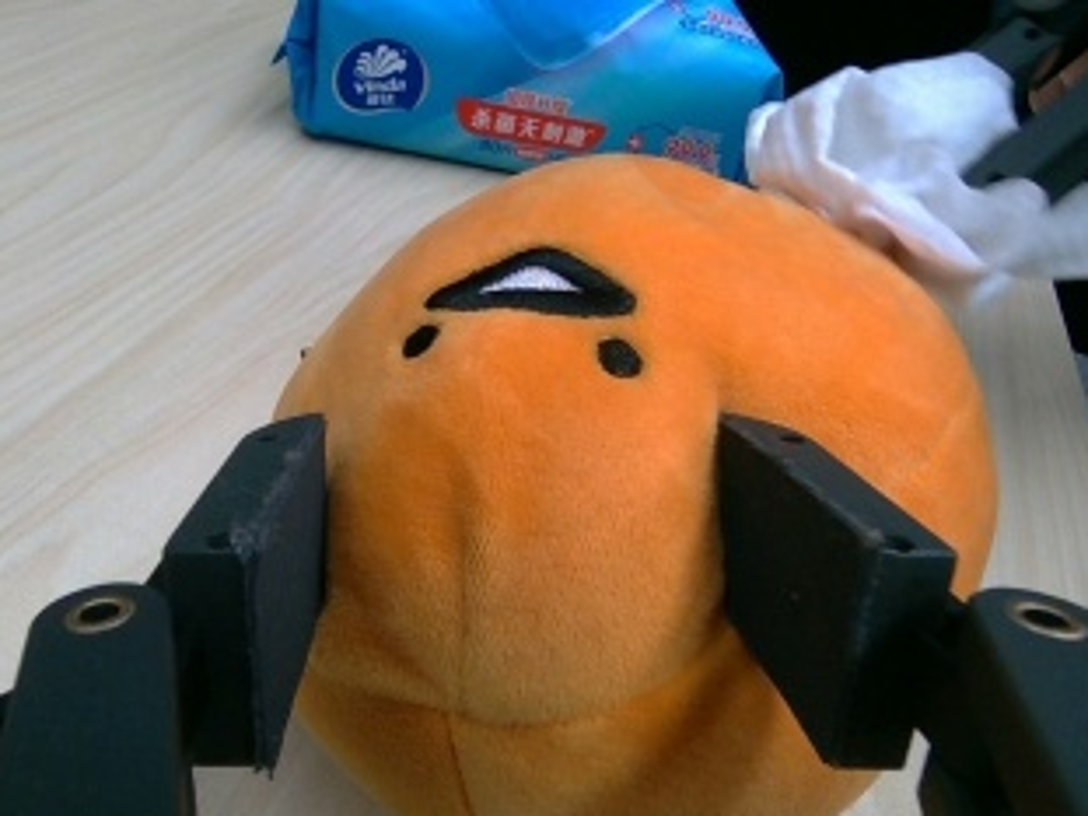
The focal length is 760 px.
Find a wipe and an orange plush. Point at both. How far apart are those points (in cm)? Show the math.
Wipe: at (505, 85), depth ≈ 29.6 cm
Orange plush: at (540, 702), depth ≈ 8.3 cm
Difference across the image ≈ 16.2 cm
Depth difference = 29.6 - 8.3 = 21.3 cm
Distance = sqrt(difference across the image^2 + depth difference^2) = sqrt(16.2^2 + 21.3^2) = 26.8 cm
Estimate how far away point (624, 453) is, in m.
0.086
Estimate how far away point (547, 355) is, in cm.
9.0
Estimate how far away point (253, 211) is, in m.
0.274
